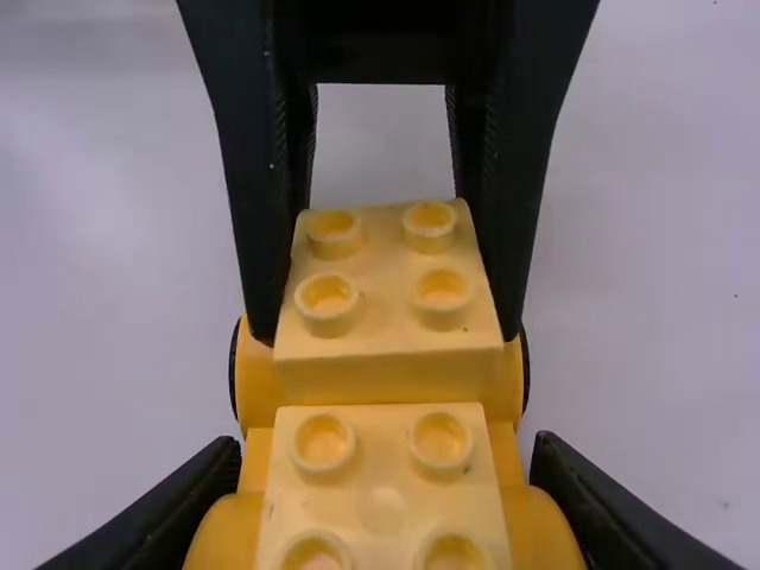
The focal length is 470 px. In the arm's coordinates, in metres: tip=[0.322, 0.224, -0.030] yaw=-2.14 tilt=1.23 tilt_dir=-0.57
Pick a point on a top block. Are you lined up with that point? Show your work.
Top block: at (388, 302)
Going straight down, the gripper lands at: (384, 461)
Error right in the image ≈ 0.001 m
Error up in the image ≈ 0.009 m
Image right, in the arm's axes = (cos(yaw), sin(yaw)) = (cos(-2.14), sin(-2.14)) = (-0.539, -0.842)
Image up, in the arm's axes = (-sin(yaw), cos(yaw)) = (0.842, -0.539)
Move = error right × image right + error up × image up = 0.001 × (-0.539, -0.842) + 0.009 × (0.842, -0.539) = (0.007, -0.006) m
New position = tip + move = (0.322, 0.224) + (0.007, -0.006) = (0.329, 0.218) m
Distance to move = √(0.007² + (-0.006)²) = 0.009 m
Lined up (within 0.02 m)? 0.009 < 0.02, so yes
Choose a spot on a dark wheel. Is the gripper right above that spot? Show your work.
Dark wheel: at (230, 380)
Going straight down, the gripper lands at: (384, 461)
Error right in the image ≈ -0.031 m
Error up in the image ≈ 0.011 m
Image right, in the arm's axes = (cos(yaw), sin(yaw)) = (cos(-2.14), sin(-2.14)) = (-0.539, -0.842)
Image up, in the arm's axes = (-sin(yaw), cos(yaw)) = (0.842, -0.539)
Move = error right × image right + error up × image up = -0.031 × (-0.539, -0.842) + 0.011 × (0.842, -0.539) = (0.026, 0.020) m
New position = tip + move = (0.322, 0.224) + (0.026, 0.020) = (0.348, 0.244) m
Distance to move = √(0.026² + 0.020²) = 0.033 m
Lined up (within 0.02 m)? 0.033 ≥ 0.02, so no
